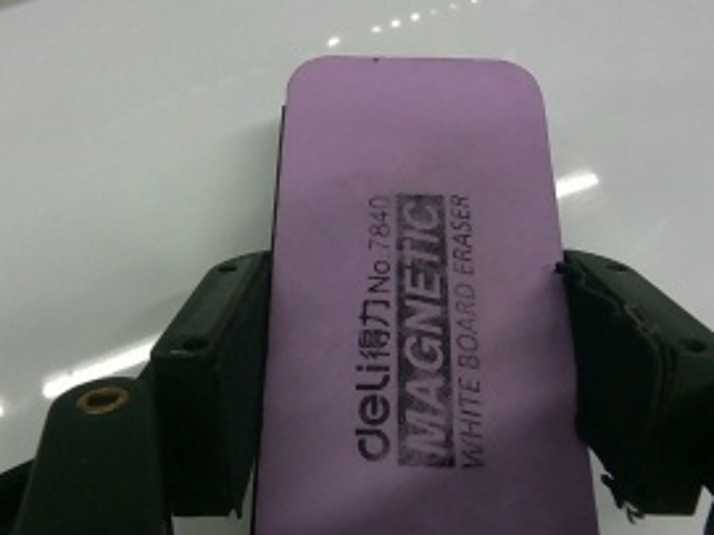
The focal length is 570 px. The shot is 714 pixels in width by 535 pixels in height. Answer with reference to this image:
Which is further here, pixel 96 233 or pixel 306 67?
pixel 96 233

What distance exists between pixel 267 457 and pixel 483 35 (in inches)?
4.99

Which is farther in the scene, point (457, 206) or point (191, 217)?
point (191, 217)

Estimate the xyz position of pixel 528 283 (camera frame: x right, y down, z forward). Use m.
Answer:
(0.027, 0.002, 0.089)

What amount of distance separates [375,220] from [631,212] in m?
0.07

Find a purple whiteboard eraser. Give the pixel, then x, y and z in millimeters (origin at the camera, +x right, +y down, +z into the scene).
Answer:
[422,343], at (10, 11, 84)

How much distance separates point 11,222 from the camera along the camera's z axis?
133mm

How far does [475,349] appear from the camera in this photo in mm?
84

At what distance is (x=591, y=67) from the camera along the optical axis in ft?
0.50

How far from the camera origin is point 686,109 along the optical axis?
0.480 feet

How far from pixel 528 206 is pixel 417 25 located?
0.279 feet

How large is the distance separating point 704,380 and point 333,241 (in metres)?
0.05

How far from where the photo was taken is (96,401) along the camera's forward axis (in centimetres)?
6.3

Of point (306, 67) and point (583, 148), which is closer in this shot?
point (306, 67)

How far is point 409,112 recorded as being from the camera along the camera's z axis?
3.95 inches

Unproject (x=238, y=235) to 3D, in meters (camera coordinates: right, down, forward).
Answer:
(-0.027, -0.007, 0.132)

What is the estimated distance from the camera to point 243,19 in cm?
15.7

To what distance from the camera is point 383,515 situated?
0.247ft
